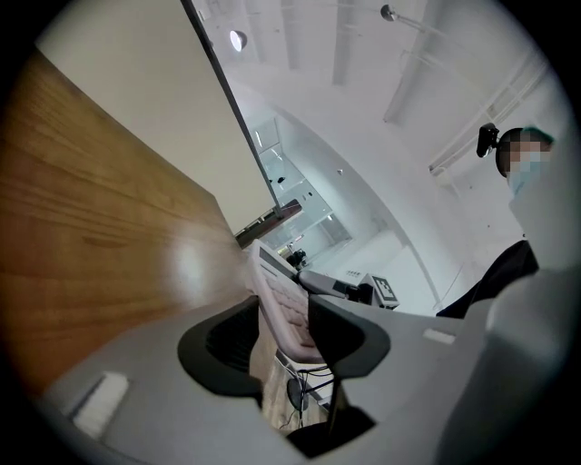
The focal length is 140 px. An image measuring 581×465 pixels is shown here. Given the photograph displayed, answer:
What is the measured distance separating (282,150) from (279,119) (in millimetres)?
1091

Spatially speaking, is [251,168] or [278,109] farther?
[278,109]

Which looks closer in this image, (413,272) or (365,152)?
(413,272)

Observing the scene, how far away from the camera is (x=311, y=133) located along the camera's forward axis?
6.319 feet

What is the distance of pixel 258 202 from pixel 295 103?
2449 mm

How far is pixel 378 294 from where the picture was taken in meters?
0.181

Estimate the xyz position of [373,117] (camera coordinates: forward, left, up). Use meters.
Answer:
(1.797, -1.520, 2.029)

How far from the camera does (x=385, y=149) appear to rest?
1.664 metres

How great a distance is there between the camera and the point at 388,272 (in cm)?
138.0

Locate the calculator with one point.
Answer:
(277, 305)

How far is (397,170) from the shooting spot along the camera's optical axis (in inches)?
62.27

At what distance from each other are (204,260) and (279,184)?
3.962 meters

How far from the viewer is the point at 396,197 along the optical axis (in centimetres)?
150.8

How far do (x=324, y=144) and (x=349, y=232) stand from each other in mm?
2276

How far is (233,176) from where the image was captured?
567 millimetres

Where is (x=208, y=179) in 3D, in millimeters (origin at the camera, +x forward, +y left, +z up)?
(484, 321, 206)

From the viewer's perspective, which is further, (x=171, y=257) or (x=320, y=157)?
(x=320, y=157)

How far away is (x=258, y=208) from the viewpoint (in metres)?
0.954
